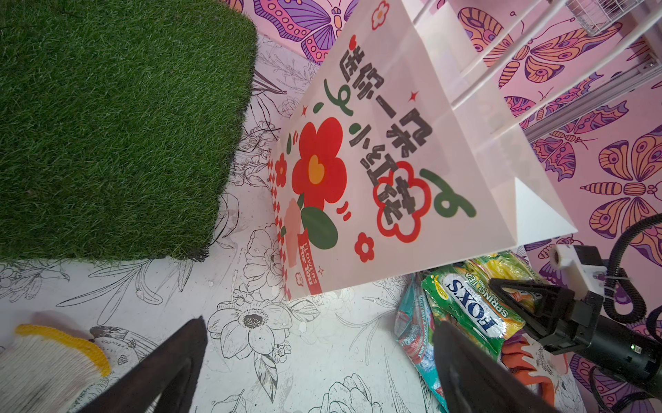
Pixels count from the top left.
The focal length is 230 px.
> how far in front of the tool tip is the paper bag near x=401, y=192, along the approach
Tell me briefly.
I'd say 8 centimetres.
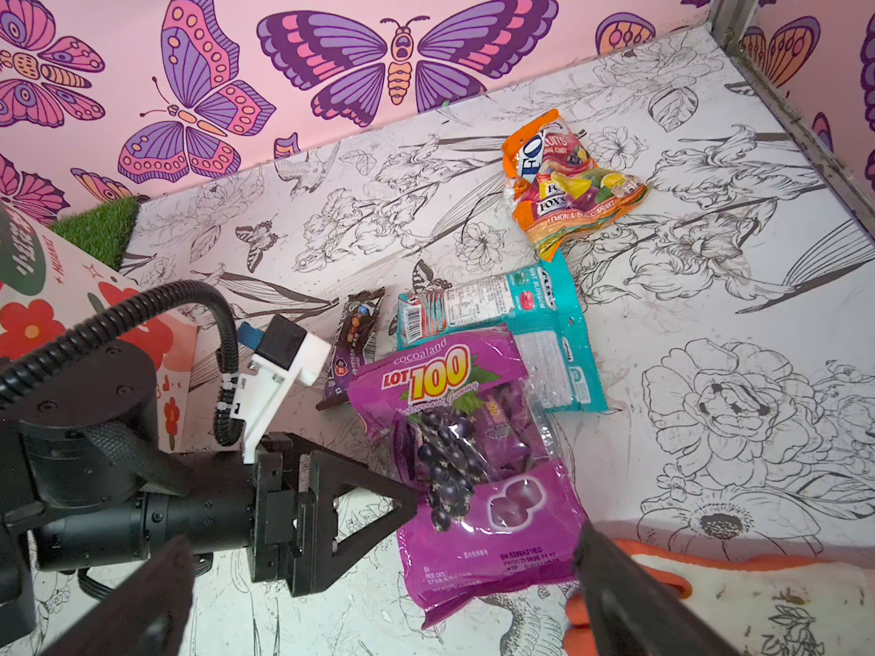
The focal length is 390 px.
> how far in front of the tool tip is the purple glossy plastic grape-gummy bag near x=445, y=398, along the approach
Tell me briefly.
I'd say 15 centimetres.
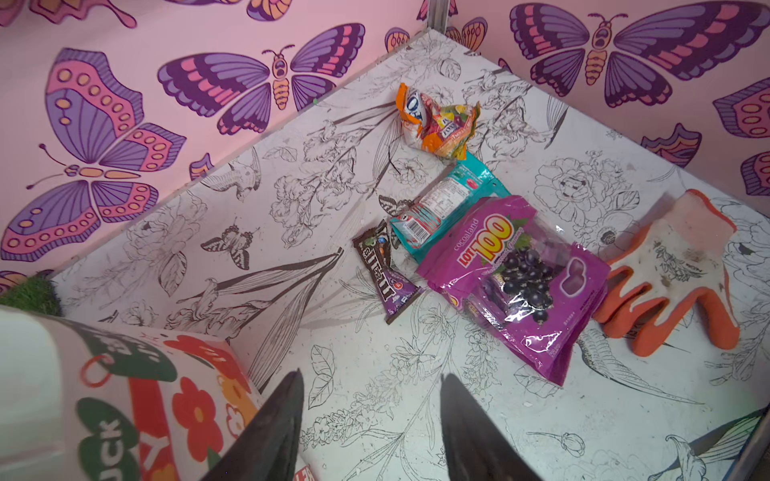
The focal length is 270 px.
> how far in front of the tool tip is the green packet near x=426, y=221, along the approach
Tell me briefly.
I'd say 28 centimetres.
